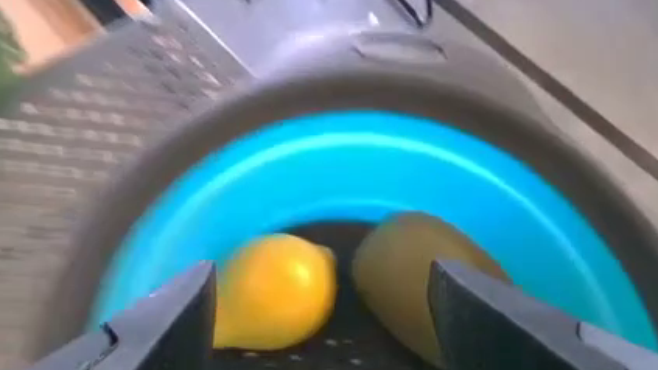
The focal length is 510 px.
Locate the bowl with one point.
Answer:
(367, 167)

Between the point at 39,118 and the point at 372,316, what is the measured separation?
190mm

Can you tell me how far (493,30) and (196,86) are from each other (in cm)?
169.3

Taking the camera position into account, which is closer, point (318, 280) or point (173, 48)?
point (318, 280)

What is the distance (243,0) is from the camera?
5.531 ft

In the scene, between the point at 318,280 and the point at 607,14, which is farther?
the point at 607,14

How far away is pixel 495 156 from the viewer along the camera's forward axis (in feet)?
0.644

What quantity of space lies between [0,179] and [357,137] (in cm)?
16.9

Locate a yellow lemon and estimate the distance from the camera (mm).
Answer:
(273, 289), 186 mm

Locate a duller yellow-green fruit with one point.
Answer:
[422, 285]

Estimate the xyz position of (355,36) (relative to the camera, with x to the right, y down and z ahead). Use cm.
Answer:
(1.0, -5.7, 19.5)

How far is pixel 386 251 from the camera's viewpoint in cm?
19.7

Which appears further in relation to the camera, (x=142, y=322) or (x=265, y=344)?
(x=265, y=344)

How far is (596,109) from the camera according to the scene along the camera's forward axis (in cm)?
167.4

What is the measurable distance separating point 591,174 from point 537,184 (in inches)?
0.72

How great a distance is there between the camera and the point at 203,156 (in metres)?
0.172

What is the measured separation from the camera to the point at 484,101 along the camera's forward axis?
189 mm

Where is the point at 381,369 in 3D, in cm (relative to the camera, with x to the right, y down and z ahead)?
(2.1, 7.6, 20.9)

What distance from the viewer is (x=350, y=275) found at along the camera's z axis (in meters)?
0.218

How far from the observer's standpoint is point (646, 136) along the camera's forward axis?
1657mm
